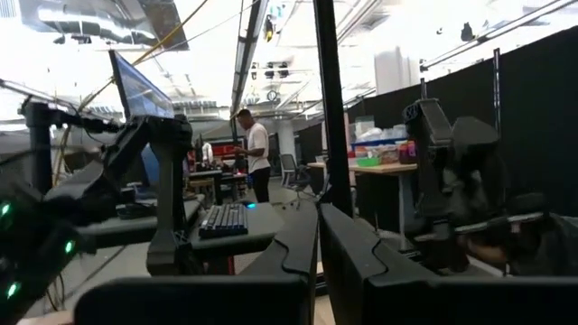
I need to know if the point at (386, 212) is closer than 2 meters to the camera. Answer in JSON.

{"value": false}

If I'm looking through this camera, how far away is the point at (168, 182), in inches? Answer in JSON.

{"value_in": 23.0}

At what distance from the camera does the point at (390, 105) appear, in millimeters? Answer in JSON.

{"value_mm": 3240}

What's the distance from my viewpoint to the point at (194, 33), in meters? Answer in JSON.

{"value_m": 3.646}

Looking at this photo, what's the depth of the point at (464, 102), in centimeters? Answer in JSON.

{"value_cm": 244.6}

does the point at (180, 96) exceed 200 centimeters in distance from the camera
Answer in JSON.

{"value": true}

